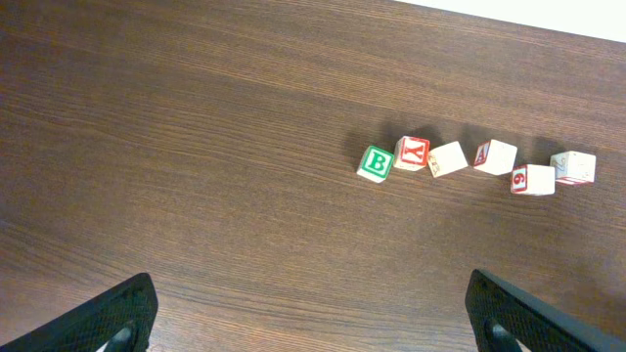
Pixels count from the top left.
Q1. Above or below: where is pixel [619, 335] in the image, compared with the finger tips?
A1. Below

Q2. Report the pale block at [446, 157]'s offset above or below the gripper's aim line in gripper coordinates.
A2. 2.5 in down

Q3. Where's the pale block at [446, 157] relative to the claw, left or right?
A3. Right

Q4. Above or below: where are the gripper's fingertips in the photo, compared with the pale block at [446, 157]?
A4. Below

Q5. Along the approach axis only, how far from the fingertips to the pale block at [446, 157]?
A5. 10.0 in

